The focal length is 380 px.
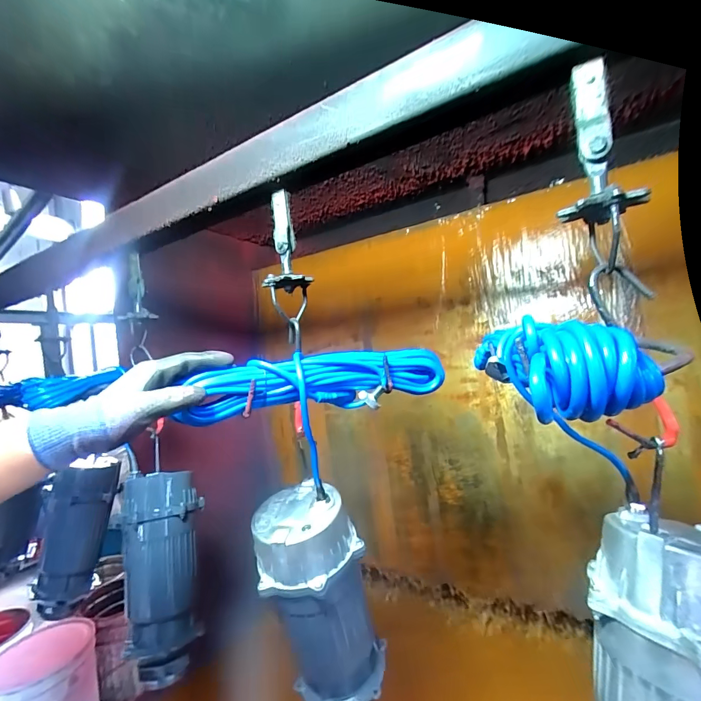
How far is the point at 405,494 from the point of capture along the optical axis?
1.35m

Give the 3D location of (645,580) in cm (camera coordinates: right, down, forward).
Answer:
(26.7, 20.8, 34.5)

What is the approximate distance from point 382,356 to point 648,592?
0.36m

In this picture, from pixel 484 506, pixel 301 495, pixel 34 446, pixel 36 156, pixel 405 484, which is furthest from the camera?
pixel 405 484

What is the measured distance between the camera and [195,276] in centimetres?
160.5

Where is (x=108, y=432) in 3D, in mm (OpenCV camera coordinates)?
(-243, 83, 384)

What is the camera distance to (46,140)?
0.82m

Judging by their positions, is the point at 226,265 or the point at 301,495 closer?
the point at 301,495

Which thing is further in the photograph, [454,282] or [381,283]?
[381,283]

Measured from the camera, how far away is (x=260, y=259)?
1.66 meters

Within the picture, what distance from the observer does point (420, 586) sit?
1464 millimetres

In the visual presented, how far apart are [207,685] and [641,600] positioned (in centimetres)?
137.0

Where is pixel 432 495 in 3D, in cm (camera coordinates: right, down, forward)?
(27.8, 49.0, 129.3)

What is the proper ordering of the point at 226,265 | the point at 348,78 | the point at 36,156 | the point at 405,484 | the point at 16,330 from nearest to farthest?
the point at 348,78, the point at 36,156, the point at 405,484, the point at 226,265, the point at 16,330

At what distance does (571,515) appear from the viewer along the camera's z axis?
1.07m

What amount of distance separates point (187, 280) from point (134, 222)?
928 millimetres

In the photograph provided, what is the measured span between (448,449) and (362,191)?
0.91m

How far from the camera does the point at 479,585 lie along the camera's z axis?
125.1 cm

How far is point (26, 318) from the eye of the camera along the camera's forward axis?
1865 millimetres

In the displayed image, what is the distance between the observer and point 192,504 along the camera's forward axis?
2.618 feet

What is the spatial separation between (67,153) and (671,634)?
1.25 metres

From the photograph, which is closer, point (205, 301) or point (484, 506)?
point (484, 506)

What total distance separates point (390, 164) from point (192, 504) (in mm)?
1032
